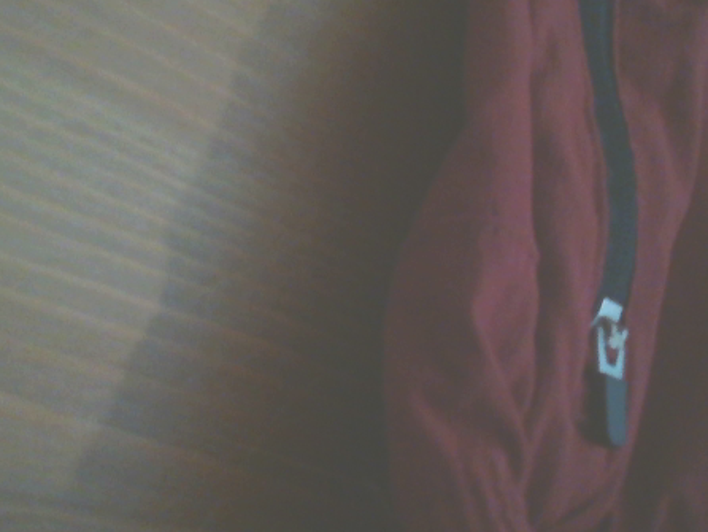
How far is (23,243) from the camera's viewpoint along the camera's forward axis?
11.5 cm

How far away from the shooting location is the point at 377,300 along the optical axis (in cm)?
14.8

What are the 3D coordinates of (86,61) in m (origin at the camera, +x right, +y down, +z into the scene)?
(-0.033, -0.025, 0.120)

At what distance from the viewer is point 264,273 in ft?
0.44

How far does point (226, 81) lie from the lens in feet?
0.43

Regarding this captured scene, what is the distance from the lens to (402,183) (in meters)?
0.15

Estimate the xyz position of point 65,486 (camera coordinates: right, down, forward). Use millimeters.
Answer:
(-34, 26, 117)

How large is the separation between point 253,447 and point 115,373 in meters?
0.02

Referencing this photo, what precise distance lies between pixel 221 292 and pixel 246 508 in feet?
0.10

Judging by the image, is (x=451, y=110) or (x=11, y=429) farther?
(x=451, y=110)

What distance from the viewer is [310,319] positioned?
0.458ft

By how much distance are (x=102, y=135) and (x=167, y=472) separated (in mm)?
44

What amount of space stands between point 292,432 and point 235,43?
0.06 meters

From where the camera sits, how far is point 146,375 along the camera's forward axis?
12.4cm

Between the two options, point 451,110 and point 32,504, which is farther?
point 451,110

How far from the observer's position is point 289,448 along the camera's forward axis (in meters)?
0.14

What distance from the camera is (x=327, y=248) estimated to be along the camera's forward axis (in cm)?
14.2

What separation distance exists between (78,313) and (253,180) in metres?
0.03

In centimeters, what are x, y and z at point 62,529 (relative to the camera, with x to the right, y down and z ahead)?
(-3.4, 3.1, 11.7)
